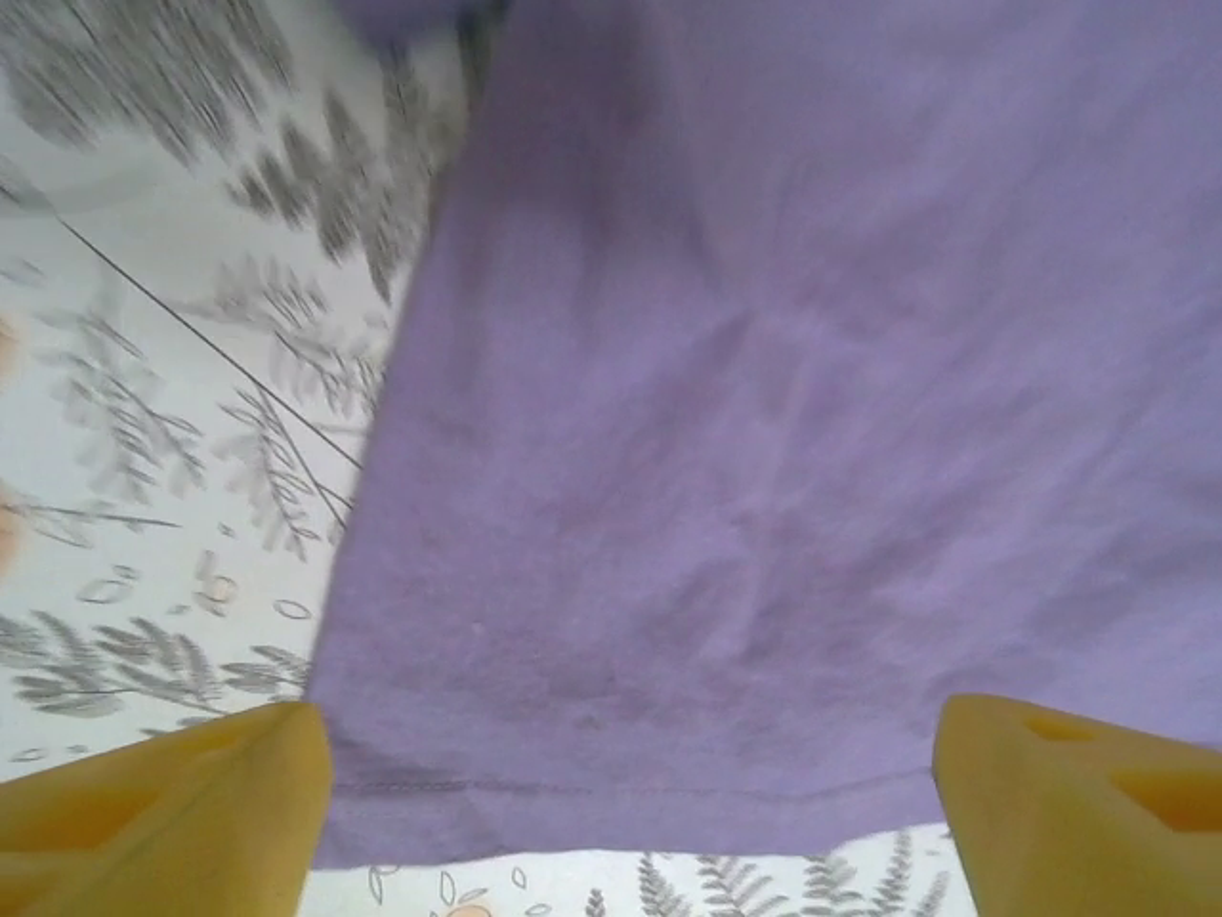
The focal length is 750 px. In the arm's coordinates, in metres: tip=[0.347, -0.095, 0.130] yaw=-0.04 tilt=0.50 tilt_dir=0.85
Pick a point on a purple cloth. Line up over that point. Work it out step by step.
Purple cloth: pixel (799, 421)
Going straight down, the gripper lands at: (496, 570)
Gap right in the picture ~ 0.086 m
Gap up in the picture ~ 0.036 m
Picture right, in the arm's axes = (cos(yaw), sin(yaw)) = (cos(-0.04), sin(-0.04)) = (0.999, -0.040)
Picture up, in the arm's axes = (-sin(yaw), cos(yaw)) = (0.040, 0.999)
Move = gap right * picture right + gap up * picture up = 0.086 * (0.999, -0.040) + 0.036 * (0.040, 0.999) = (0.087, 0.033) m
Target = tip + move = (0.347, -0.095) + (0.087, 0.033) = (0.434, -0.062) m
Length of the move = sqrt(0.087**2 + 0.033**2) = 0.093 m
Lined up already (within 0.02 m)? 0.093 >= 0.02, so no
